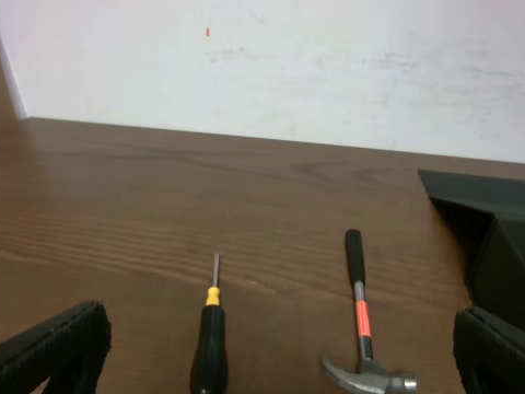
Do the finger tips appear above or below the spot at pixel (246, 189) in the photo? below
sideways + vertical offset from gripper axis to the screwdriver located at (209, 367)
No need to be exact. 5cm left, 14cm down
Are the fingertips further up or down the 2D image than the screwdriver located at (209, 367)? up
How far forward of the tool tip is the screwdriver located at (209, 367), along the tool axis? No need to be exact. 10cm
